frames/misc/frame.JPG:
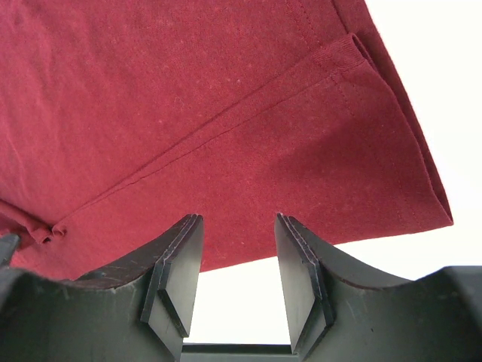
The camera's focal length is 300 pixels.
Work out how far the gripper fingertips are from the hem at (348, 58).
roughly 94 mm
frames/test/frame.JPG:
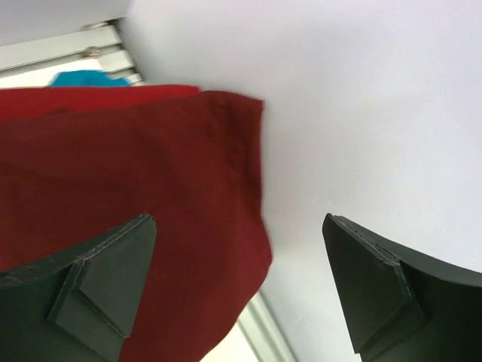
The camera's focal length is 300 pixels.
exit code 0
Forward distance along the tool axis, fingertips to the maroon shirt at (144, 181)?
roughly 70 mm
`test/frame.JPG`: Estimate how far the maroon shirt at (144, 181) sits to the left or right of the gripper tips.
73 mm left
